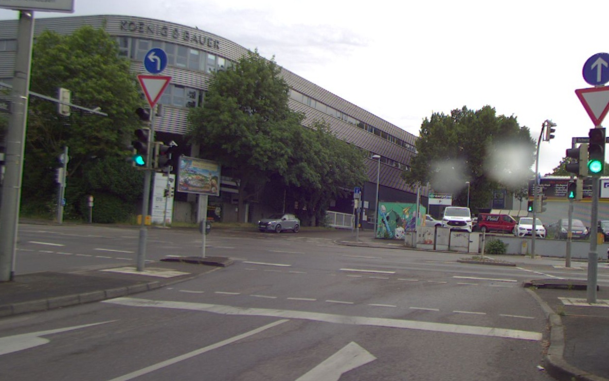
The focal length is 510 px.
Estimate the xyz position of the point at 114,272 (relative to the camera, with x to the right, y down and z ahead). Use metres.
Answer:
(-3.90, 1.65, 10.87)

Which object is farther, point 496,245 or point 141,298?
point 496,245

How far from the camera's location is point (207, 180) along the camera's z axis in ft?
149

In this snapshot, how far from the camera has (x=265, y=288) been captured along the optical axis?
9236mm

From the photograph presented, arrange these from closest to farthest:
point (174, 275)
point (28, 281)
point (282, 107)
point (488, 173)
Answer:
point (28, 281) → point (174, 275) → point (282, 107) → point (488, 173)

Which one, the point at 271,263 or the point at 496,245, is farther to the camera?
the point at 496,245

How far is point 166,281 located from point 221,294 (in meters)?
1.78

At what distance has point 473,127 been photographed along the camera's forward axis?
2615 inches

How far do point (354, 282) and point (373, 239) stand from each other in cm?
2393

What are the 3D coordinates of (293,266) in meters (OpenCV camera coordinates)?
(-0.25, 1.90, 13.07)

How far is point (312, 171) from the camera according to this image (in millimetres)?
46261

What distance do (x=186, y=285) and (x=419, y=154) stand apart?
63.0 meters

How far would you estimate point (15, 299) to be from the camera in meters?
7.32

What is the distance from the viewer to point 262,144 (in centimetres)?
4236

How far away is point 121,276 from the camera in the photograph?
980 cm

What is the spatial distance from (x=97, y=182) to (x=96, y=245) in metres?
24.3

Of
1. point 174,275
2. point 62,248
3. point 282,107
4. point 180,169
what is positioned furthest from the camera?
point 282,107

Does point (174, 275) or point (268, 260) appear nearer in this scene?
point (174, 275)

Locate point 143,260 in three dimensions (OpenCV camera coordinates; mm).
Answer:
(-4102, 1732, 13452)

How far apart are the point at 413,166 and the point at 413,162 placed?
3.34 feet

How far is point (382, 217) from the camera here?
125ft

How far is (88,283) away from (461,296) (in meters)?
6.37

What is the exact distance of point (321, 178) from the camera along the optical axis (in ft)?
189
